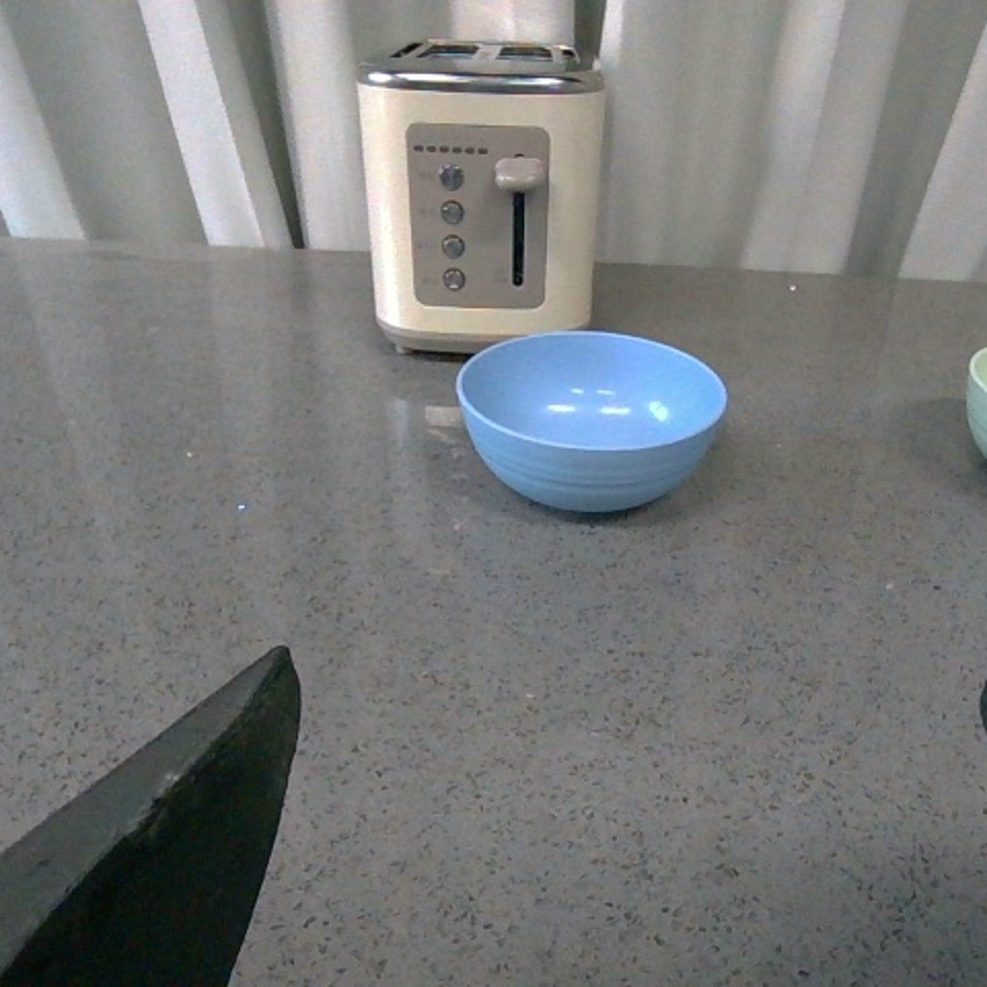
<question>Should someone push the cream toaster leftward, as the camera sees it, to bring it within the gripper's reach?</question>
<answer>No.</answer>
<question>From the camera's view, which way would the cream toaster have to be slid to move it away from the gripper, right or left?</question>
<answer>Left.</answer>
